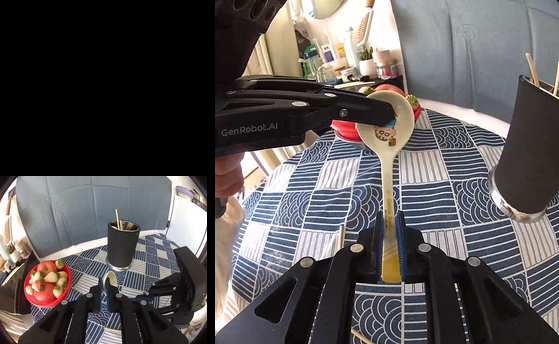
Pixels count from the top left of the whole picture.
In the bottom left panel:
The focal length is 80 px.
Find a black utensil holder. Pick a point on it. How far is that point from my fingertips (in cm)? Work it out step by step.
Where the fingertips would meet: pixel (103, 280), depth ≈ 13.1 cm
Black utensil holder: pixel (122, 248), depth ≈ 23.7 cm
Ahead = object depth - fingertip depth = 23.7 - 13.1 = 10.6 cm
Right of the fingertips ≈ 6.1 cm
Down from the fingertips ≈ -7.0 cm
Total distance = sqrt(ahead^2 + right^2 + down^2) = sqrt(10.6^2 + 6.1^2 + (-7.0)^2) = 14.1 cm
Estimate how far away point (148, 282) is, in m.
0.259
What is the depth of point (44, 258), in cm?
38.5
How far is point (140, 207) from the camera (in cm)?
39.1
